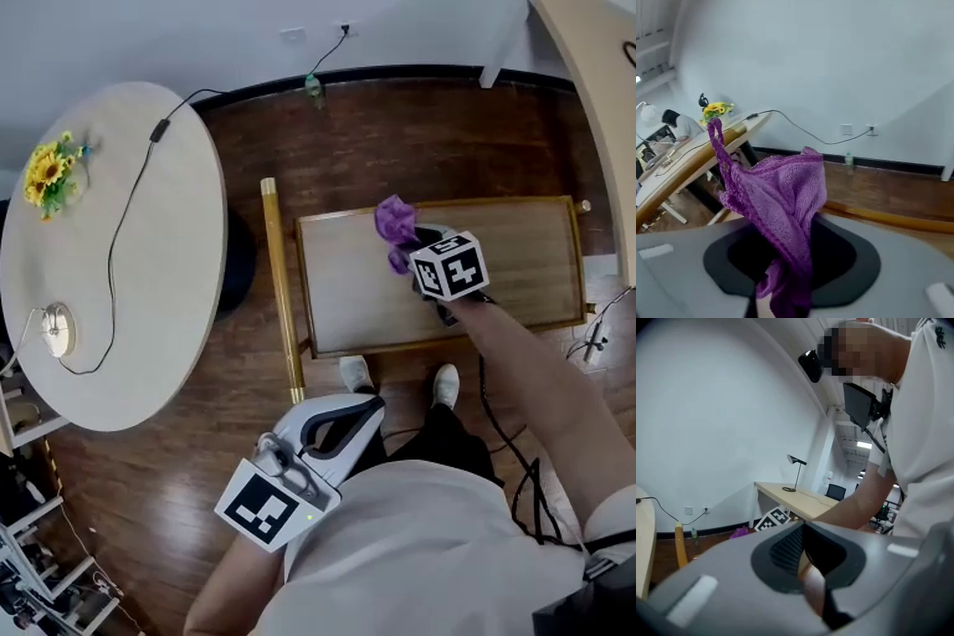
The cloth at (781, 192) appears at a camera distance of nine centimetres.
The z-distance from the camera to the point at (684, 127) is one hundred twenty-five centimetres.
The straight-line distance between the point at (890, 113) and the cloth at (781, 192) is eighty-nine centimetres.
The scene depth at the point at (837, 84) is seventy-three centimetres.
Of the point at (775, 193) and the point at (890, 113), the shallower in depth is the point at (775, 193).
Relative to the point at (786, 170), the point at (849, 141) is further back by eighty-seven centimetres.
The point at (834, 138) is at a depth of one hundred four centimetres.
Measured in 3D, the distance from the point at (849, 141) to the point at (684, 127) is one hundred ninety-one centimetres.
